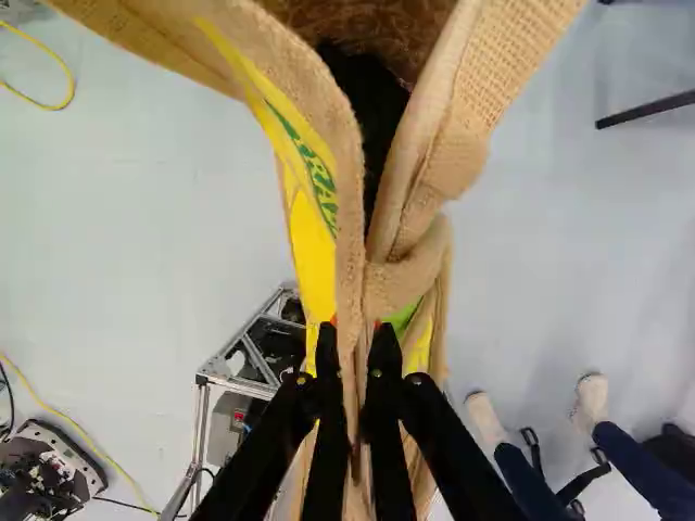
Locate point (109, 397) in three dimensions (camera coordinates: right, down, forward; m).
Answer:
(-1.232, 0.626, 1.249)

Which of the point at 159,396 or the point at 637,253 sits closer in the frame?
the point at 637,253

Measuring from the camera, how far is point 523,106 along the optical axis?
2.673 ft

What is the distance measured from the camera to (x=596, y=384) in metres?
1.06

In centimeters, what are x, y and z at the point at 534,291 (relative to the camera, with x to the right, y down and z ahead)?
(67.9, 7.7, 99.1)

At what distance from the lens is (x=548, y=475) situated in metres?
1.25

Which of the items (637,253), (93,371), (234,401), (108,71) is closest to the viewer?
(234,401)

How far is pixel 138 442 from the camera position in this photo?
52.39 inches

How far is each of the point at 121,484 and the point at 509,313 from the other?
7.558 feet

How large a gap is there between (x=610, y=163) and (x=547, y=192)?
0.720 feet

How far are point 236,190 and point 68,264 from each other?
0.82 m

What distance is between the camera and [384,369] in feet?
0.44

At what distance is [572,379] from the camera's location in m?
1.10

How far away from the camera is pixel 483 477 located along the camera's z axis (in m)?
0.09

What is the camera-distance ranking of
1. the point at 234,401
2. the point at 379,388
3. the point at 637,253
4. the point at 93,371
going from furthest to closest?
the point at 93,371 → the point at 637,253 → the point at 234,401 → the point at 379,388

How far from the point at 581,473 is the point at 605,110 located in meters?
1.62

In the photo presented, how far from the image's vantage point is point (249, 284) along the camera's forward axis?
104.0 centimetres

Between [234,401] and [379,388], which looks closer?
[379,388]

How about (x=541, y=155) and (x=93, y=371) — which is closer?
(x=541, y=155)

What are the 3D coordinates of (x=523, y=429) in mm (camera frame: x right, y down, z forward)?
(762, 725, 1178)

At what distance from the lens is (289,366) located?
2.274 feet

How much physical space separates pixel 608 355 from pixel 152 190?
192.2 centimetres

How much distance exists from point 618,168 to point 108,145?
5.868 ft
